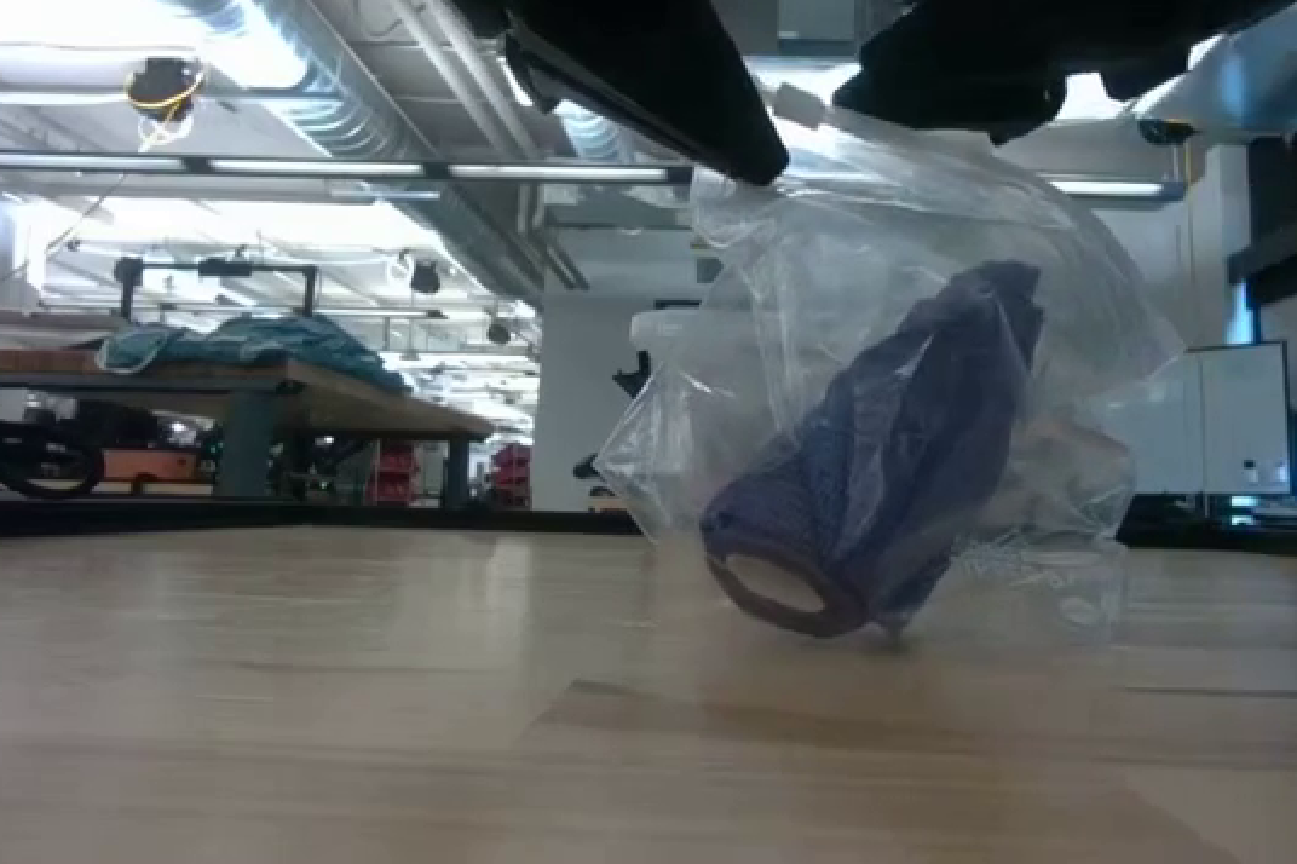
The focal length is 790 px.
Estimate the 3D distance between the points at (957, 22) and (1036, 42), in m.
0.02
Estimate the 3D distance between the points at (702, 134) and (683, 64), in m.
0.02
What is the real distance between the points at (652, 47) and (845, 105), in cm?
7.4
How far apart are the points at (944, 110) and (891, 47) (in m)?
0.06
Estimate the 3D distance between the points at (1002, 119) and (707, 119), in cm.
11.2
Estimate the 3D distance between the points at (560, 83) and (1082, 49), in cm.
14.2
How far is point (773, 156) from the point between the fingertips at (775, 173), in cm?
0.7
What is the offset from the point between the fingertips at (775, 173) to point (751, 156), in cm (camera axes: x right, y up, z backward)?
-0.7, 0.2, 0.8
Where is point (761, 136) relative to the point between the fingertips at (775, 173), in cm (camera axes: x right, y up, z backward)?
-0.4, 0.7, 0.9
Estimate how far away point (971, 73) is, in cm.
21.0
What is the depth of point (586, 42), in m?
0.20
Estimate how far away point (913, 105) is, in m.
0.26
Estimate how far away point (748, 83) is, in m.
0.21
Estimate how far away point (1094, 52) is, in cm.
20.2
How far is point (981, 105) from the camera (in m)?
0.26
